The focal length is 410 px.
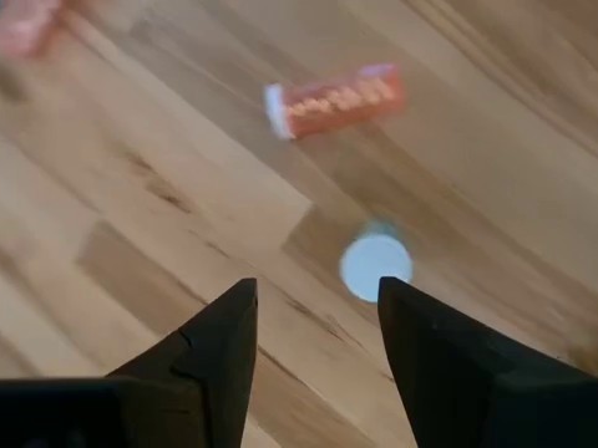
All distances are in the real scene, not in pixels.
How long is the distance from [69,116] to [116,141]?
36mm

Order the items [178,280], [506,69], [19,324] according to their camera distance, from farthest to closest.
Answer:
[19,324], [178,280], [506,69]

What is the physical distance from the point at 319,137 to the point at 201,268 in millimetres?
106

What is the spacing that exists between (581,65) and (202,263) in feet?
0.724

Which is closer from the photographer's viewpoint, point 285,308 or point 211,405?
point 211,405

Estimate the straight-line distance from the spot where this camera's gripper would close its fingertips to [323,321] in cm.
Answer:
13.3

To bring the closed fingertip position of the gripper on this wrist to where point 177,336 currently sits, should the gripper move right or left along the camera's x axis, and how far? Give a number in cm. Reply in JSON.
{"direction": "left", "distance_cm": 2.9}

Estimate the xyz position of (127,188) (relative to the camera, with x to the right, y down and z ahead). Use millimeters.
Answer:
(-107, -22, 247)

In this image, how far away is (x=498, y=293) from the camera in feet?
0.702

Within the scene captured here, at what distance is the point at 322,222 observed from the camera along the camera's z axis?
0.226m

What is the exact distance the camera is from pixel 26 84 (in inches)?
9.79

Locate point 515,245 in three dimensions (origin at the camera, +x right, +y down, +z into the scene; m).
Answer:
(0.110, 0.011, 0.208)

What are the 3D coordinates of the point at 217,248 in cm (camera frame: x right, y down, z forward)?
(-4.9, 1.5, 24.2)

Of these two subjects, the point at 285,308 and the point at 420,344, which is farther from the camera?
the point at 285,308

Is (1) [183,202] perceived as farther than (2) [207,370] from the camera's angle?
Yes

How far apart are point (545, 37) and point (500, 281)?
12.0 cm

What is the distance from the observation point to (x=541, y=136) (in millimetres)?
197

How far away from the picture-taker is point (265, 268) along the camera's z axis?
0.781ft

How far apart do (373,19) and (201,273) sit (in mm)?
171

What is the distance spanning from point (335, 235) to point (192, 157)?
0.095m

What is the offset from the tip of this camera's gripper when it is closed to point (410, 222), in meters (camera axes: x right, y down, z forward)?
(0.052, -0.019, 0.107)

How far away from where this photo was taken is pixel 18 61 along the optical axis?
0.248 m

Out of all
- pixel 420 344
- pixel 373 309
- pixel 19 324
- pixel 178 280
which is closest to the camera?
pixel 420 344

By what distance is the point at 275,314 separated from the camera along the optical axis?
0.793 feet

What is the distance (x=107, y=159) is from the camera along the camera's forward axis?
0.246 m

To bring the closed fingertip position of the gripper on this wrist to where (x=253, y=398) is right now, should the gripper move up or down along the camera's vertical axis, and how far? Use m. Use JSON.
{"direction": "down", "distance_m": 0.093}

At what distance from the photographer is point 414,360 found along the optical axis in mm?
84
